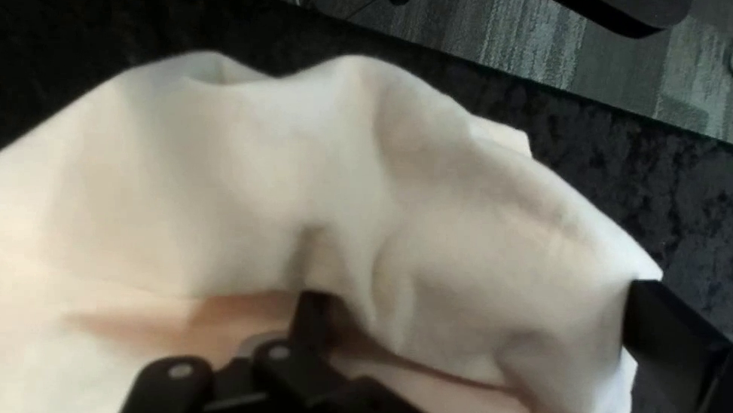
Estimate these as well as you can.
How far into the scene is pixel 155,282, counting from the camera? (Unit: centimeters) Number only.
15
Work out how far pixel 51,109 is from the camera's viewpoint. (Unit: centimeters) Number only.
19
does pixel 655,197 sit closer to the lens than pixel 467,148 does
no
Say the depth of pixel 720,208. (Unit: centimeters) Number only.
26
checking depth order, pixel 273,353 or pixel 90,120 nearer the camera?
pixel 273,353
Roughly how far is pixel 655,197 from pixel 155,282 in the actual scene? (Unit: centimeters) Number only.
21
